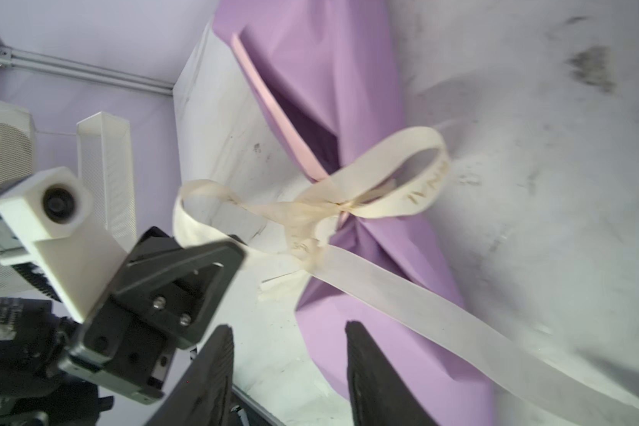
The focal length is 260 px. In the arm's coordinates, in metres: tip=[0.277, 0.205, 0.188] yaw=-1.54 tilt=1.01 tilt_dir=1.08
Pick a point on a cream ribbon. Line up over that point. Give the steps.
Cream ribbon: at (382, 284)
Going straight down, the gripper lands at: (440, 264)
Offset right in the picture ≈ -0.022 m
Offset up in the picture ≈ -0.012 m
Picture right, in the arm's axes = (cos(yaw), sin(yaw)) = (cos(-1.54), sin(-1.54)) = (0.031, -1.000)
Picture up, in the arm's axes = (-sin(yaw), cos(yaw)) = (1.000, 0.031)
Move = offset right × picture right + offset up × picture up = -0.022 × (0.031, -1.000) + (-0.012) × (1.000, 0.031) = (-0.013, 0.022) m
New position = tip + move = (0.277, 0.205) + (-0.013, 0.022) = (0.264, 0.227) m
Length of the move = √((-0.013)² + 0.022²) = 0.026 m
Lined up to begin with (within 0.02 m)? 0.026 ≥ 0.02, so no
